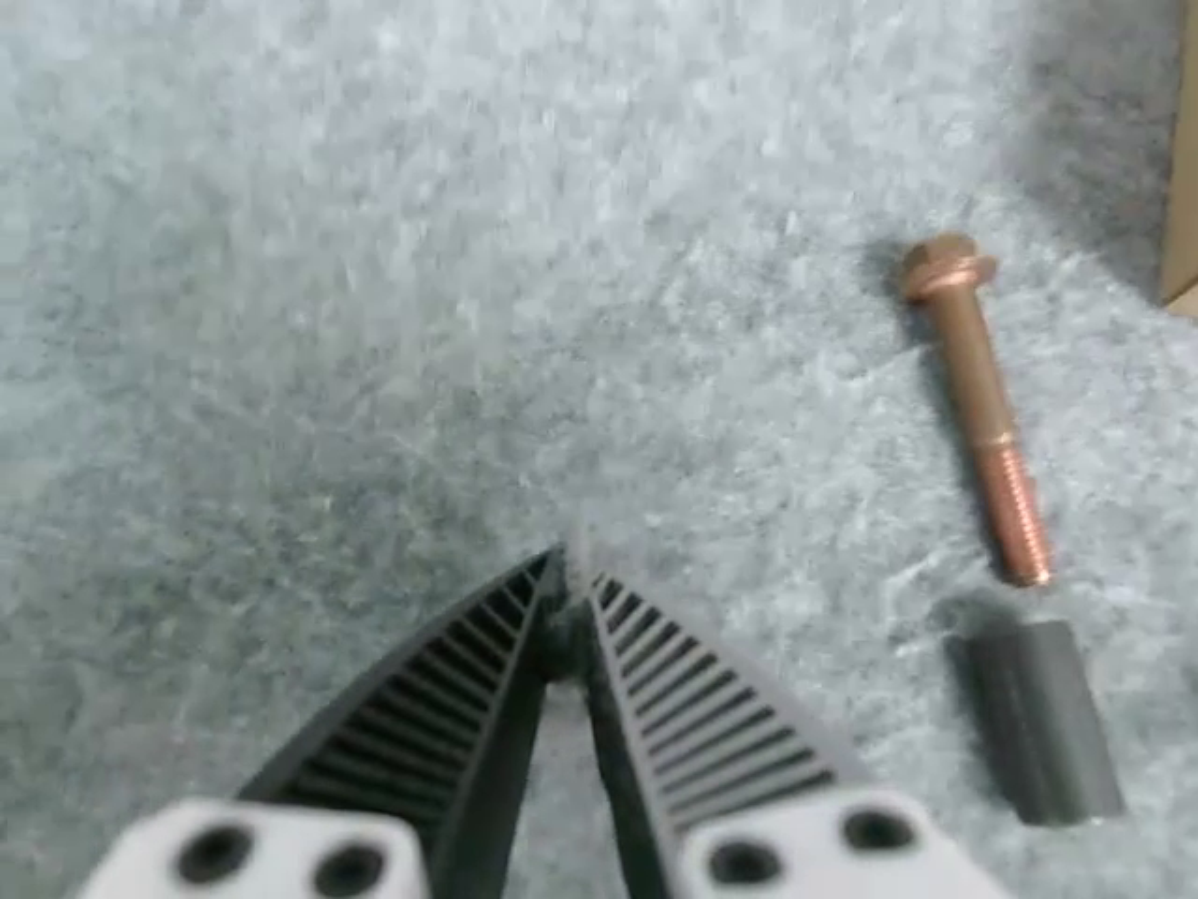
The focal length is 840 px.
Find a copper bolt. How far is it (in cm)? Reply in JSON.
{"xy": [946, 266], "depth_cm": 17.6}
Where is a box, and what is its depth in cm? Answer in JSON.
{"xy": [1180, 276], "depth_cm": 18.0}
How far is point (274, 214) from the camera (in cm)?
19.5
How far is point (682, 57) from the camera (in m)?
0.210
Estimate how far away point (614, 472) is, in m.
0.174
